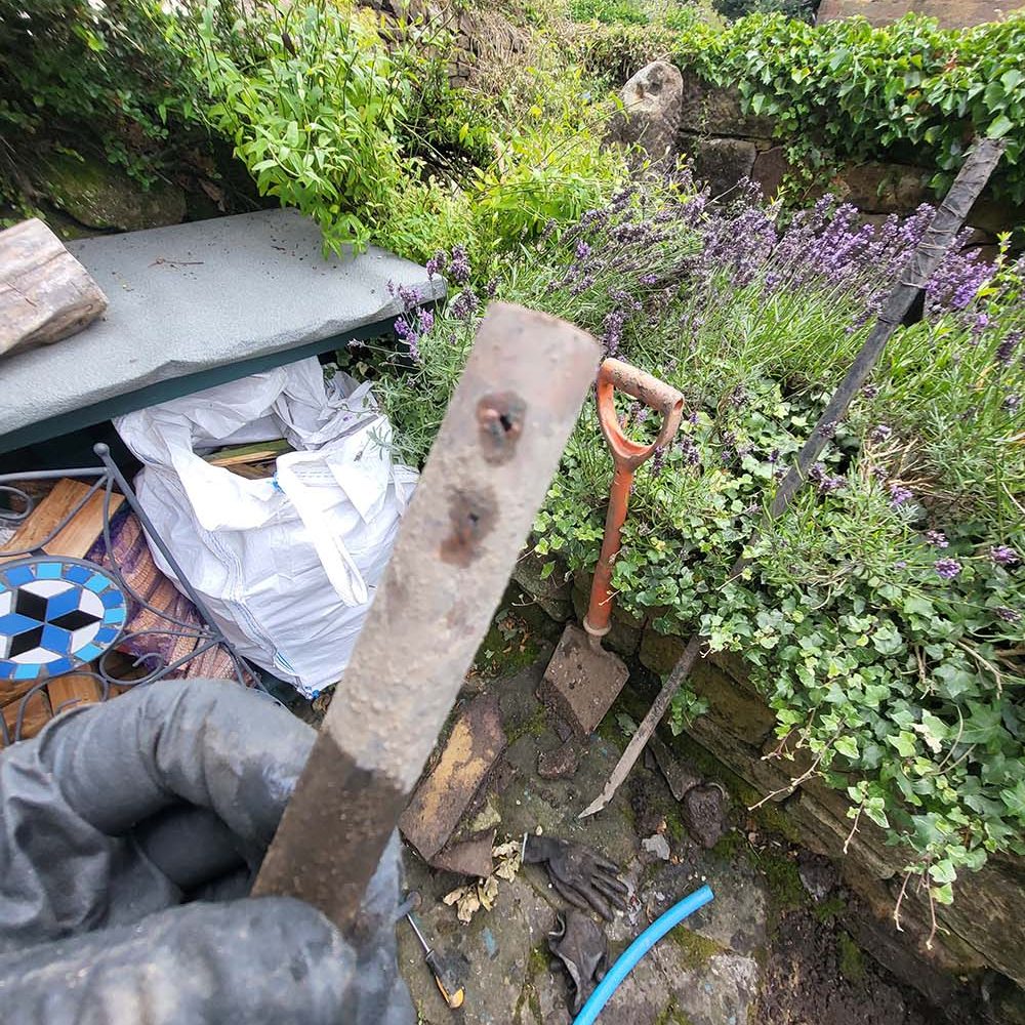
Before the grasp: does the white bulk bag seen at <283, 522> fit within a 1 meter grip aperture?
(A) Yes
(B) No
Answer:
A
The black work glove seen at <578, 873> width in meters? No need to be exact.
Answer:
0.1 meters
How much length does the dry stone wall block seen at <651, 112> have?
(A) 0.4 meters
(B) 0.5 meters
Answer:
A
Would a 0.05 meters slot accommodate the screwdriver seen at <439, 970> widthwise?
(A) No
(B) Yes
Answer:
B
